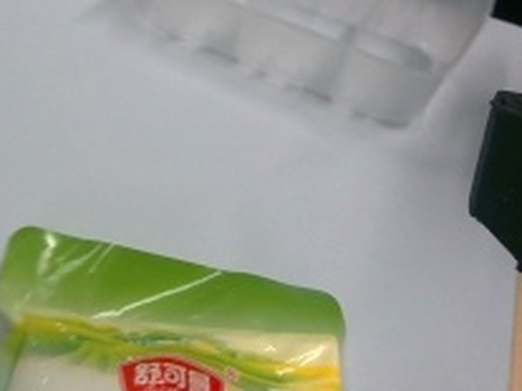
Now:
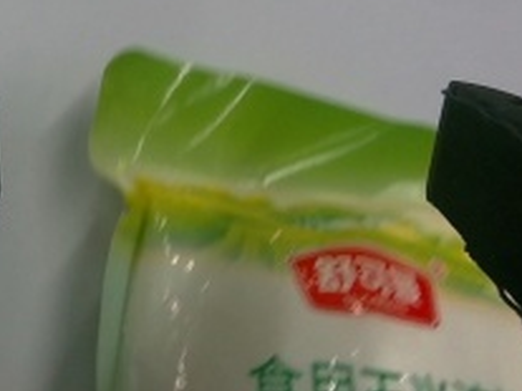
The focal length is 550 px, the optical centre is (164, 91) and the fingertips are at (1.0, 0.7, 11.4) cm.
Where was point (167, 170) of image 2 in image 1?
[47, 308]
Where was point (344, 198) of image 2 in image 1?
[173, 326]
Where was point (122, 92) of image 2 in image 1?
[18, 256]
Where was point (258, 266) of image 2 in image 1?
[95, 368]
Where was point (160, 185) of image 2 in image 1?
[39, 317]
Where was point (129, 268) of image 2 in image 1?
[9, 372]
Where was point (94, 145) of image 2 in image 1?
out of view
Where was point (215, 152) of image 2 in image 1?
[82, 295]
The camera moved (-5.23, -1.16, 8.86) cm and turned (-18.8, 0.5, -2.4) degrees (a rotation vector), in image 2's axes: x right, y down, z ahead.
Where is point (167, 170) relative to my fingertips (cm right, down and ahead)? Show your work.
Match in image 1: (47, 308)
Lens distortion: small
With the camera's turn undone = (47, 308) rotated by (18.8, -0.5, 2.4) degrees = (45, 113)
Parallax in x = 45 - 167 = -122 px
Pixels from centre = 45 - 164 = -119 px
Depth = (focal length × move right - pixels from centre × move ahead) / parallax = (550 × (-5.23) - (-119) × 8.86) / (-122) = (-2876.5 - (-1054.34)) / (-122) = -1822.16 / (-122) = 14.9 cm
Right of the camera = (x - centre x) × depth / focal length = (167 - 164) × 14.9 / 550 = 0.1 cm
Down from the camera = (y - centre y) × depth / focal length = (170 - 91) × 14.9 / 550 = 2.1 cm
From the fingertips = (right, down, depth) - fingertips = (0.1, 2.1, 14.9) - (1.0, 0.7, 11.4) = (-0.9, 1.4, 3.5) cm
Would the fingertips close on that exact spot? no
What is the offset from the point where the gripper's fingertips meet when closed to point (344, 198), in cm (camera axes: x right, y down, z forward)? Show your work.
Match in image 1: (173, 326)
Lens distortion: small
With the camera's turn undone = (173, 326) rotated by (18.8, -0.5, 2.4) degrees = (162, 133)
Parallax in x = 162 - 344 = -182 px
Pixels from centre = 162 - 164 = -2 px
Depth = (focal length × move right - pixels from centre × move ahead) / parallax = (550 × (-5.23) - (-2) × 8.86) / (-182) = (-2876.5 - (-17.72)) / (-182) = -2858.78 / (-182) = 15.7 cm
Right of the camera = (x - centre x) × depth / focal length = (344 - 164) × 15.7 / 550 = 5.1 cm
Down from the camera = (y - centre y) × depth / focal length = (198 - 91) × 15.7 / 550 = 3.1 cm
From the fingertips = (right, down, depth) - fingertips = (5.1, 3.1, 15.7) - (1.0, 0.7, 11.4) = (4.1, 2.4, 4.3) cm
Would the fingertips close on that exact spot? no
